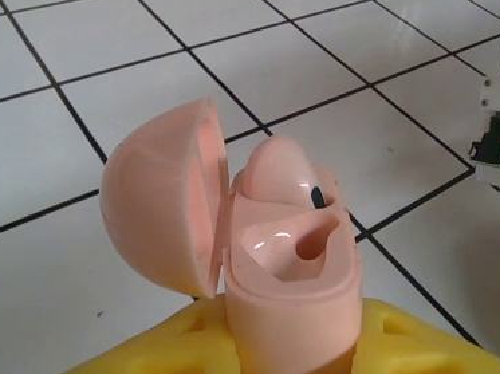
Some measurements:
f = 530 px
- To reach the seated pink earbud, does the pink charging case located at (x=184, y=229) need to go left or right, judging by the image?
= right
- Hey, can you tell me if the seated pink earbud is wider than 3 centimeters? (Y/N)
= N
